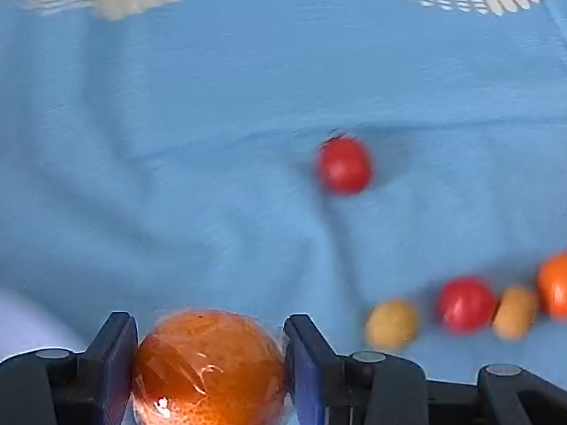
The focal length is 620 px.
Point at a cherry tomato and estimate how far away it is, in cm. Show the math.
Pixel: (345, 164)
Edges: (344, 135), (344, 195)
Apparent size = 195 - 135 = 60 px
Real size: about 3.3 cm
Depth = focal length * real size / apparent size = 620 * 3.3 / 60 = 34.1 cm
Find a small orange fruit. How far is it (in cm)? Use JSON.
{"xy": [515, 310], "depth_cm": 28.7}
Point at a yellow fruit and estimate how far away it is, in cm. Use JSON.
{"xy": [390, 324], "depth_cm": 28.9}
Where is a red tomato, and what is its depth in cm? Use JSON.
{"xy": [466, 304], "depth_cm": 29.0}
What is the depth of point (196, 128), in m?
0.367
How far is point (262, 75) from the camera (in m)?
0.387
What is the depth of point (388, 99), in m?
0.378
